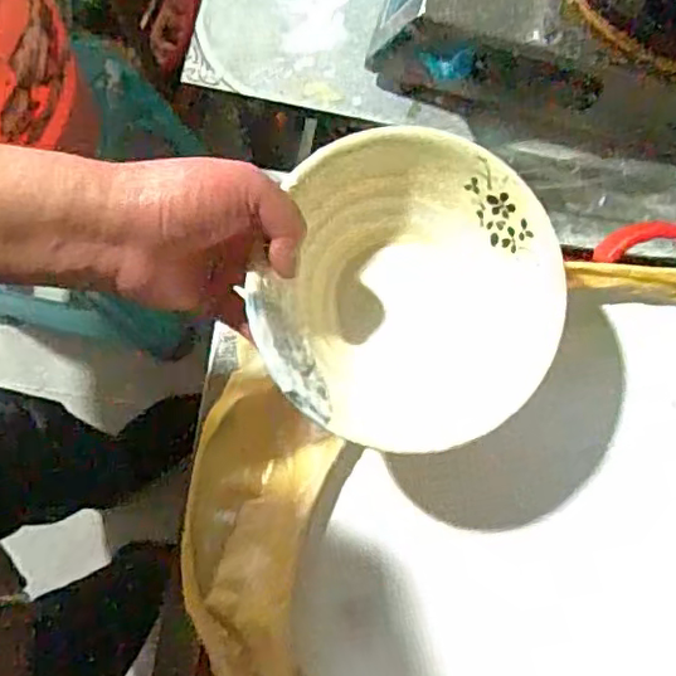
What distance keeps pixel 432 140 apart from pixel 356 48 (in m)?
0.271

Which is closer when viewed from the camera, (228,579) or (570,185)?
(228,579)

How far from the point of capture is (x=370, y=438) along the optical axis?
0.389 meters

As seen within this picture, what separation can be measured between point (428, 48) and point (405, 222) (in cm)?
19.9

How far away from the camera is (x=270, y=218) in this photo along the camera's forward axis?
35.9cm

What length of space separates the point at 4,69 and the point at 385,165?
1.144ft

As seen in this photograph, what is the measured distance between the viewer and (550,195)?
57.7cm

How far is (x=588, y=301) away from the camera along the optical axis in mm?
504

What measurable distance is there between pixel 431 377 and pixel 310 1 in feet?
1.330

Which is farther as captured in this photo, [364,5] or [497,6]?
[364,5]

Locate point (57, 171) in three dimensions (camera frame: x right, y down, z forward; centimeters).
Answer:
(-12.7, -7.6, 33.4)

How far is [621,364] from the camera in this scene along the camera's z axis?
49.1 cm

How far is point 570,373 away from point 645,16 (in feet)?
0.826

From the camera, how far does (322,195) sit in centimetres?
39.7

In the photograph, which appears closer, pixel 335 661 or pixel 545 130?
pixel 335 661

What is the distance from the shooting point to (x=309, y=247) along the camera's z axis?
1.360 ft

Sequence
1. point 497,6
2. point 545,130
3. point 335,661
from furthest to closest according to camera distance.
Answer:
point 545,130 → point 497,6 → point 335,661

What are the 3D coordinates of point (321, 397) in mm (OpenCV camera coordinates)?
(-9, 31, 387)

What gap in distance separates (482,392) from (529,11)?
297mm

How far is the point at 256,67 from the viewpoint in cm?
62.8

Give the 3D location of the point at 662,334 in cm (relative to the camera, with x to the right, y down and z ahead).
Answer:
(22.0, -0.3, 49.3)

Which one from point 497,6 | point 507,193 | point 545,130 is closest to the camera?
point 507,193

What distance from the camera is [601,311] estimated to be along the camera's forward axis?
50.1 cm
